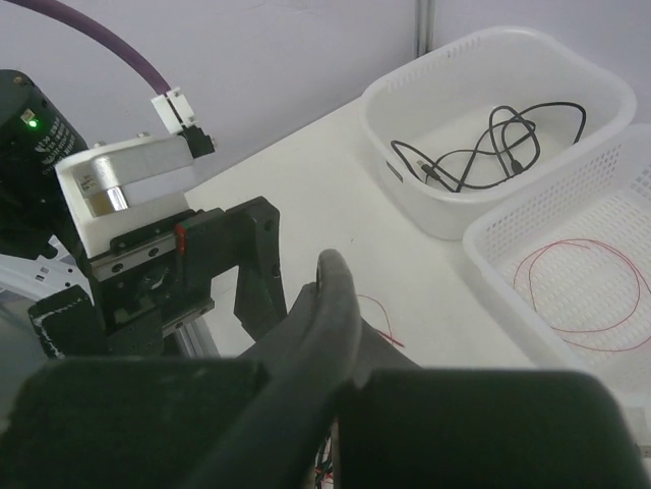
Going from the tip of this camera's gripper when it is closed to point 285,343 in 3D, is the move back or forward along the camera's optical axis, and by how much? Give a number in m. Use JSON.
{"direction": "back", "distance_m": 0.059}

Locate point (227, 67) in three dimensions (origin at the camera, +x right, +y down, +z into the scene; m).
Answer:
(-0.179, -0.327, 0.710)

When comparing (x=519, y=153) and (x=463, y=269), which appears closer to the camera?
(x=463, y=269)

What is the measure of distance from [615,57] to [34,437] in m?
0.745

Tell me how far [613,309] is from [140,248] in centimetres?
59.2

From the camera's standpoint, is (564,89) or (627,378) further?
(564,89)

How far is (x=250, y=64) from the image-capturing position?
73.0 cm

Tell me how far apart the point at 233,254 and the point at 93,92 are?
1.773 feet

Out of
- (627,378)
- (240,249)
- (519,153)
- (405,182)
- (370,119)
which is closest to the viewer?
(240,249)

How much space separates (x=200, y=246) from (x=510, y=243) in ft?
1.599

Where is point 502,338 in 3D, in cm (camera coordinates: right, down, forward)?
(24.3, 12.3, 54.3)

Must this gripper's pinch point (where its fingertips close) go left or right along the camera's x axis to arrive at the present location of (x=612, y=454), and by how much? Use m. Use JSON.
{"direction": "right", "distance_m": 0.023}

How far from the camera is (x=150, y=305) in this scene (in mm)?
237

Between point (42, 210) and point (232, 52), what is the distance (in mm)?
564

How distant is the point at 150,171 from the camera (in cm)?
17.1

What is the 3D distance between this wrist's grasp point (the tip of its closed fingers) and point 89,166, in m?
0.112

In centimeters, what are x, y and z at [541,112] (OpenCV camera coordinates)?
(37.0, -23.6, 67.8)

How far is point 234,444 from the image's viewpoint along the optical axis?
0.114 ft

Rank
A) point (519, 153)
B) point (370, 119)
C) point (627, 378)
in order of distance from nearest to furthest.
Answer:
point (627, 378)
point (370, 119)
point (519, 153)

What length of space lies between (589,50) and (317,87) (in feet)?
1.592

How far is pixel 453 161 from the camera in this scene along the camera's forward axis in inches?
27.83

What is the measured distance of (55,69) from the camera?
0.578 meters

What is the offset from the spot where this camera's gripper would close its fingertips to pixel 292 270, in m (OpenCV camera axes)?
(-0.055, 0.017, 0.506)

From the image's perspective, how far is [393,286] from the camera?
61.0 centimetres

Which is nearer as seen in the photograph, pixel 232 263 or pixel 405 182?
pixel 232 263

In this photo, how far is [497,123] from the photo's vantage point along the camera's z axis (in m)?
0.724

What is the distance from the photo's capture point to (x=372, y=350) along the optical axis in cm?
8.6
